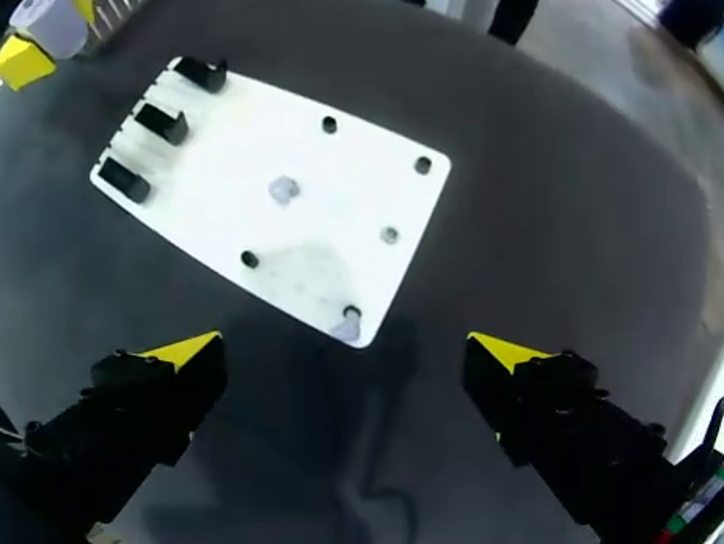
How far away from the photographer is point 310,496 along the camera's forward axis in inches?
8.38

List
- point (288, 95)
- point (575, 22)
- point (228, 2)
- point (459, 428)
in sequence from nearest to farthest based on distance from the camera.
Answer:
1. point (459, 428)
2. point (288, 95)
3. point (228, 2)
4. point (575, 22)

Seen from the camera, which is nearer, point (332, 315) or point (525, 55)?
point (332, 315)

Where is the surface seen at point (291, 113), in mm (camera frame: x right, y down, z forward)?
(-59, -128, 247)

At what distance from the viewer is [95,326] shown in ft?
0.730

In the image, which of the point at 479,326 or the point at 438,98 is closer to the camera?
the point at 479,326

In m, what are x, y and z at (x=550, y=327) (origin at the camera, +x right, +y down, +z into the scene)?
(0.149, 0.049, 0.233)

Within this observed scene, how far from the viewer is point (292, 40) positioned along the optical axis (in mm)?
264

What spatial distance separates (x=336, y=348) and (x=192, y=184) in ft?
0.559

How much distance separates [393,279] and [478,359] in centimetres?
13.4

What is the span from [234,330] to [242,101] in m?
0.192

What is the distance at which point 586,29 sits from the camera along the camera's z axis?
111.2 centimetres

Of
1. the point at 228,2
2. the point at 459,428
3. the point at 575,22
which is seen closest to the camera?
the point at 459,428

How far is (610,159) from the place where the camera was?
0.253 meters

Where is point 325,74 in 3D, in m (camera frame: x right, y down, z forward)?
(-0.033, -0.175, 0.259)

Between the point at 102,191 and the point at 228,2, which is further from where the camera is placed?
the point at 228,2

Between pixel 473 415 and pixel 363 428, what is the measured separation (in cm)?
8.1

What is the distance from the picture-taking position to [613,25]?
44.82 inches

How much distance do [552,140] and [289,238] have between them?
0.248m

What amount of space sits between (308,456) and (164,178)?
250 millimetres

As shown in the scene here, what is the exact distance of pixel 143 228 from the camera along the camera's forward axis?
0.235m

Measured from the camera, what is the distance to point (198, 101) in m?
0.248

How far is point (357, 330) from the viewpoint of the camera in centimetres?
19.4
